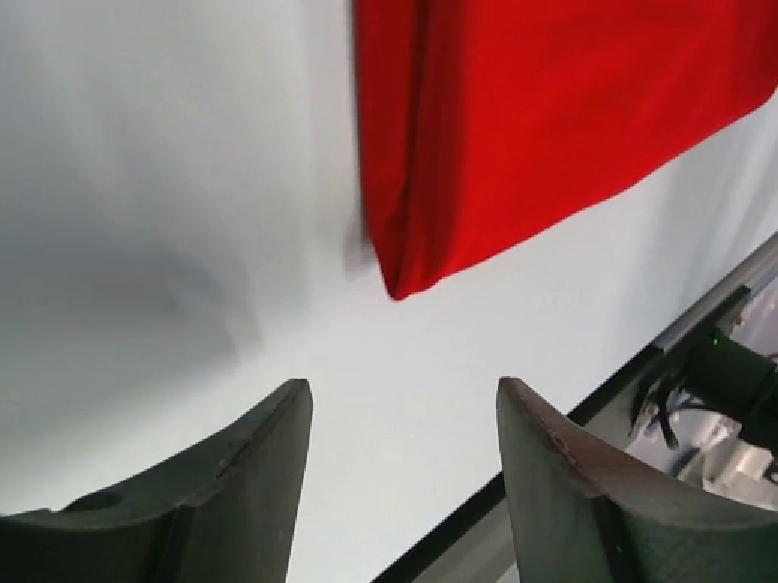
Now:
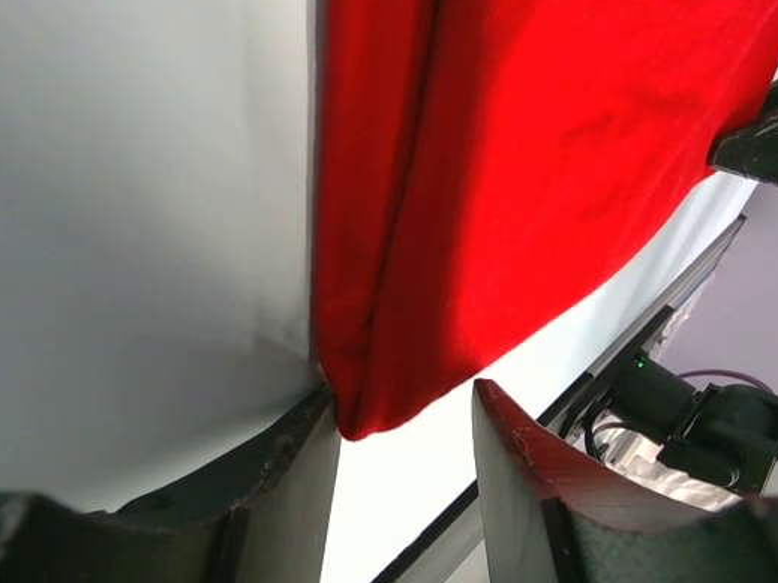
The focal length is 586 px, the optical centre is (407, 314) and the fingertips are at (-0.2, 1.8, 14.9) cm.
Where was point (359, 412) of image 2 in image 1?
[400, 276]
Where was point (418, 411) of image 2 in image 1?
[448, 274]
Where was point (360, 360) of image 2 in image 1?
[399, 232]
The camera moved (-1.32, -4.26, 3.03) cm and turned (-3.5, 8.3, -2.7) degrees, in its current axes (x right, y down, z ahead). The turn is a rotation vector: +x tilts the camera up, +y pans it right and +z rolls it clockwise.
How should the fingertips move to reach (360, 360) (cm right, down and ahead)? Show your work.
Match in image 1: (399, 232)
Lens distortion: small
Without the rotation = (399, 232) rotated by (3.5, -8.3, 2.7) degrees = (318, 192)
Shift in y = 192 - 360 = -168 px
Pixels from centre = 192 - 314 = -122 px
Depth = (focal length × move down - pixels from centre × move ahead) / shift = (586 × (-4.26) - (-122) × 3.03) / (-168) = (-2496.36 - (-369.66)) / (-168) = -2126.7 / (-168) = 12.7 cm
Right of the camera = (x - centre x) × depth / focal length = (360 - 407) × 12.7 / 586 = -1.0 cm
Down from the camera = (y - centre y) × depth / focal length = (360 - 314) × 12.7 / 586 = 1.0 cm
From the fingertips = (right, down, depth) - fingertips = (-1.0, 1.0, 12.7) - (-0.2, 1.8, 14.9) = (-0.8, -0.8, -2.2) cm
Would the fingertips close on that exact spot? no
